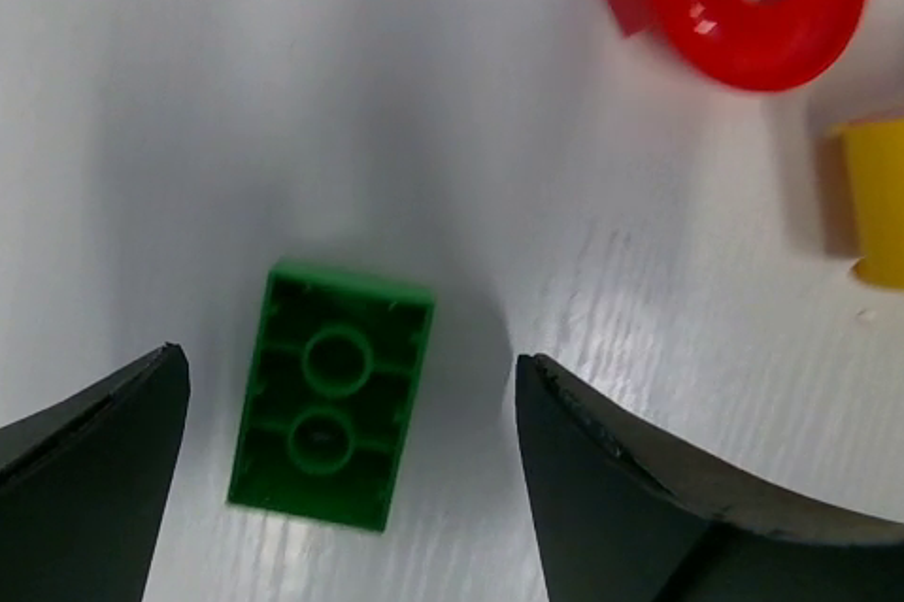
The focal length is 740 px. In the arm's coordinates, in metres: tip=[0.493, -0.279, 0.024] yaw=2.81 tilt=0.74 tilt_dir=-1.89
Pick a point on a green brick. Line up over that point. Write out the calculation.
Green brick: at (329, 418)
Spot straight below the gripper: (349, 366)
Error right in the picture ≈ -0.003 m
Error up in the picture ≈ -0.009 m
Picture right, in the arm's axes = (cos(yaw), sin(yaw)) = (cos(2.81), sin(2.81)) = (-0.946, 0.326)
Picture up, in the arm's axes = (-sin(yaw), cos(yaw)) = (-0.326, -0.946)
Move = error right × picture right + error up × picture up = -0.003 × (-0.946, 0.326) + (-0.009) × (-0.326, -0.946) = (0.006, 0.008) m
New position = tip + move = (0.493, -0.279) + (0.006, 0.008) = (0.499, -0.271) m
Length of the move = √(0.006² + 0.008²) = 0.010 m
Lined up before the move (within 0.02 m)? 0.010 < 0.02, so yes
